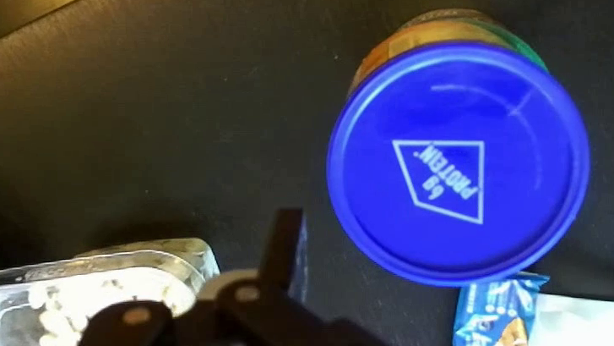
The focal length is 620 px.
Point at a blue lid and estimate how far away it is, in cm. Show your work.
Pixel: (458, 146)
Endpoints: (328, 185), (587, 140)
Size in pixels = sqrt((587 - 328)^2 + (185 - 140)^2) = 263 px
Physical size: about 8.7 cm
Depth = focal length * physical size / size in pixels = 620 * 8.7 / 263 = 20.5 cm
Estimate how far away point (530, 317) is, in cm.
35.0
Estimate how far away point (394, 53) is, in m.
0.217
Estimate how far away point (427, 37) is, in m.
0.218
